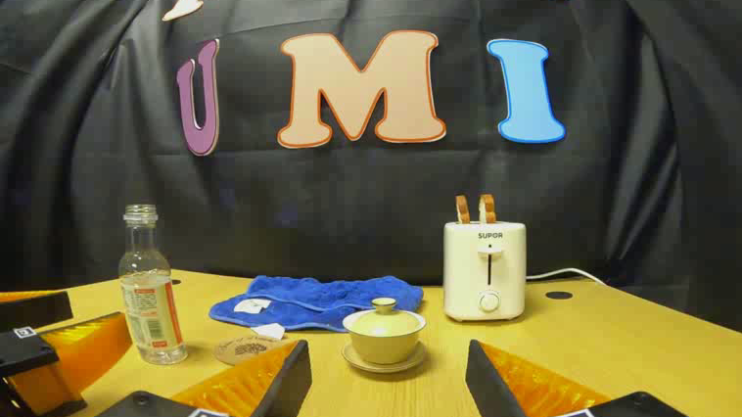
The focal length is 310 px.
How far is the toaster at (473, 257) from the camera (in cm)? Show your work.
Real span ≈ 12.6 cm
Edge pixels: (443, 257), (525, 257)
Apparent span = 525 − 443 = 82 px
Distance = focal length × real span ÷ apparent span = 310 × 12.6 ÷ 82 = 47.6 cm
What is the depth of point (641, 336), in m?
0.287
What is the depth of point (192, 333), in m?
0.356
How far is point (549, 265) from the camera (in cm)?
66.0
